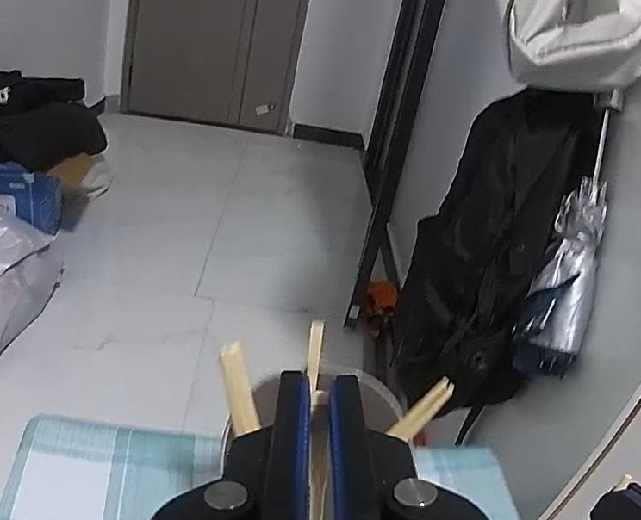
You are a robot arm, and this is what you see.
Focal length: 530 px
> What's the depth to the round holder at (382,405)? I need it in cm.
Close to 30.5 cm.
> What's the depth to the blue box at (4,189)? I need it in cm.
Close to 117.8 cm.
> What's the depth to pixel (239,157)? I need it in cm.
Close to 223.6 cm.
